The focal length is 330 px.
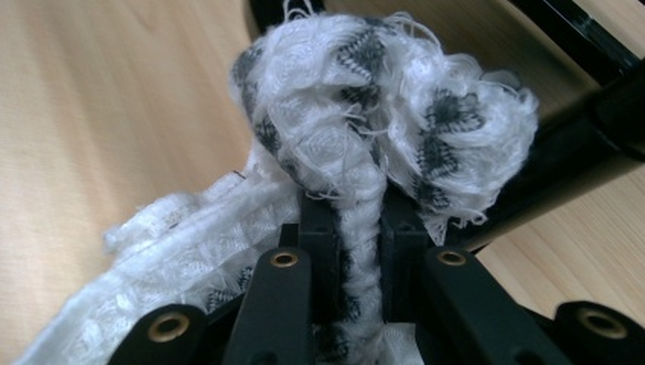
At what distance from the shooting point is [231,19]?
0.532 ft

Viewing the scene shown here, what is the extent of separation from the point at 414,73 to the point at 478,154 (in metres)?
0.03

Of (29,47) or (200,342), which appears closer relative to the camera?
(200,342)

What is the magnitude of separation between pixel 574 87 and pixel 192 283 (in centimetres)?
25.9

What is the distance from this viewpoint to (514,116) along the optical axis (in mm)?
79

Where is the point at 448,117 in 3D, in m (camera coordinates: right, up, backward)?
(0.030, 0.015, -0.078)

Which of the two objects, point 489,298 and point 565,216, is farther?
point 565,216

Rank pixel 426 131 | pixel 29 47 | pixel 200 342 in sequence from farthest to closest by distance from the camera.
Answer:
pixel 29 47
pixel 426 131
pixel 200 342

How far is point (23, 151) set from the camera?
0.11m

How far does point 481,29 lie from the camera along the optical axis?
22.3 centimetres

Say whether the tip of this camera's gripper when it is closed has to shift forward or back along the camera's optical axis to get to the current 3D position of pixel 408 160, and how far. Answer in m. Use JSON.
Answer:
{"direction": "back", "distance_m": 0.030}

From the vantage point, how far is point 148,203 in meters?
0.10

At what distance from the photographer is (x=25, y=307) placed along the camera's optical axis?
8.7 centimetres

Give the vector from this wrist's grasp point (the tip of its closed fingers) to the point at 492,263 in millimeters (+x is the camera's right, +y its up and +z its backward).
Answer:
(60, -27, -21)

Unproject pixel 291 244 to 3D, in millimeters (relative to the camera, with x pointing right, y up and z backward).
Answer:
(-8, -15, -82)

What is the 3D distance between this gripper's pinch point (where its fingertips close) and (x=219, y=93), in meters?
0.07

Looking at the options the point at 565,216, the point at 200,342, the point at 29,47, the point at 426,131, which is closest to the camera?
the point at 200,342

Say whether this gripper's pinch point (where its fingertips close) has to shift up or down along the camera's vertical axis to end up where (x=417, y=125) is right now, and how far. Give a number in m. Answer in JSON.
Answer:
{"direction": "up", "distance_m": 0.020}

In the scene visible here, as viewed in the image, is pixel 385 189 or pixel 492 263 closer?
pixel 385 189

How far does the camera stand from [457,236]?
0.311 feet

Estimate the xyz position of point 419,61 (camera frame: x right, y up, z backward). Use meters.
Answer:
(0.023, 0.029, -0.079)

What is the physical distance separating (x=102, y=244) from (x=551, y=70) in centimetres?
27.0

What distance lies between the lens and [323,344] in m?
0.08

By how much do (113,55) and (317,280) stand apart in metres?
0.13

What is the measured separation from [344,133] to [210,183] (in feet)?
0.18

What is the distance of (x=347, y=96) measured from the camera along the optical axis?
0.08 m

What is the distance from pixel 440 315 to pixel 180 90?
12.5 cm
